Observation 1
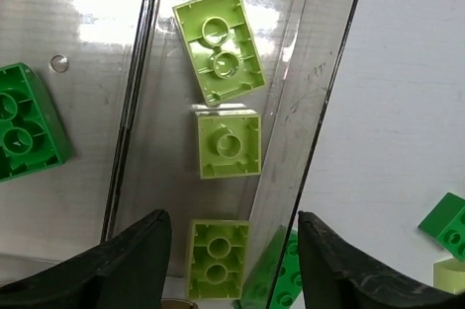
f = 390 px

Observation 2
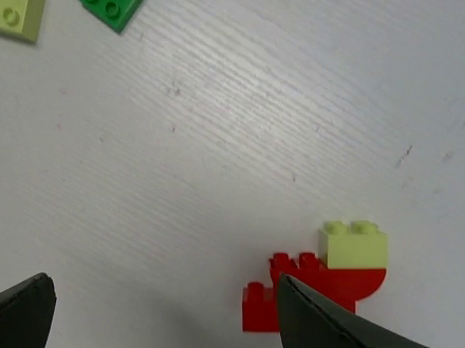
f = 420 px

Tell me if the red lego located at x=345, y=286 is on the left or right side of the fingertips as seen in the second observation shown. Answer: Right.
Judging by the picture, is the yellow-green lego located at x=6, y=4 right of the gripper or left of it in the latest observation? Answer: Left.
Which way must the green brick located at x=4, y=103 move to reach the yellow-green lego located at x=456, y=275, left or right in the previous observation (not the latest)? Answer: Right.
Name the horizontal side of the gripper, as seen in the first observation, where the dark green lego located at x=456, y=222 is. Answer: Right.
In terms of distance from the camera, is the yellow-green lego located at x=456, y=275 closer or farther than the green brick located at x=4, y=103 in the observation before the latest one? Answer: Farther.
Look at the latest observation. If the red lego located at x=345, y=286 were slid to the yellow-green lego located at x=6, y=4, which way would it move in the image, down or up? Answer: Up.
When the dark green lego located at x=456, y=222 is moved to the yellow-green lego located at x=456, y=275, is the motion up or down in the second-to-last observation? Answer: Down.
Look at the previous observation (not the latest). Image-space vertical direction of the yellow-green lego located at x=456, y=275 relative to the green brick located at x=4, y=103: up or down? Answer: Down.
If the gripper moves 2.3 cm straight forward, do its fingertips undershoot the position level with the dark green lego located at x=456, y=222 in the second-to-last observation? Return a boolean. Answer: True
